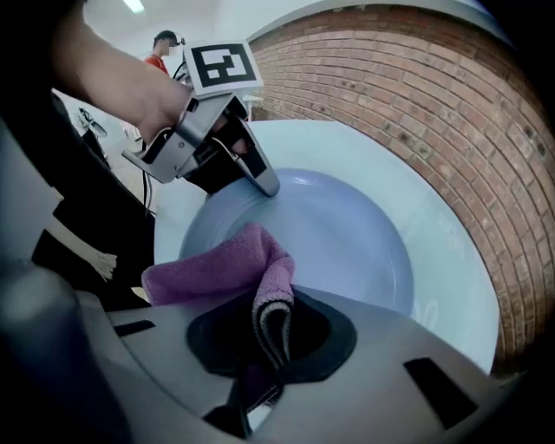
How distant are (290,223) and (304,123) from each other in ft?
1.664

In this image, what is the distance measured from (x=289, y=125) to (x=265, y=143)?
203mm

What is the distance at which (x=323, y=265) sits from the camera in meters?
0.141

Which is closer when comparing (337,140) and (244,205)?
(244,205)

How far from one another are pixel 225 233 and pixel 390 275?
212 millimetres

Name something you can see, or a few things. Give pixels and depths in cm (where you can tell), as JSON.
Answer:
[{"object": "cloth", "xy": [221, 268]}, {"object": "brick wall", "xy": [407, 95]}, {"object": "plate", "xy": [348, 234], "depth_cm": 16.4}]

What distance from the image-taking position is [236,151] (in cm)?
11.9

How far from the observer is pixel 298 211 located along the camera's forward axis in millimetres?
179

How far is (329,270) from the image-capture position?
0.454 feet

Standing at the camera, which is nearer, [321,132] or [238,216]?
[238,216]

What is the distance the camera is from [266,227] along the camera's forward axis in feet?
0.533

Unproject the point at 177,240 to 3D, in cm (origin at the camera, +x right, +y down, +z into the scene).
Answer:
(-12.6, 2.5, 14.2)

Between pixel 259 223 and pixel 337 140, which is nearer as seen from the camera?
pixel 259 223

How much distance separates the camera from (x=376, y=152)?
37.9cm

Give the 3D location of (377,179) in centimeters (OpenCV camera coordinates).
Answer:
(24.5, -9.9, 26.5)

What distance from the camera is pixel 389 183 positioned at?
0.265m

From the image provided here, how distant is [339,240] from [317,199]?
0.218 feet

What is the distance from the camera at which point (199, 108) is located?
0.230 ft
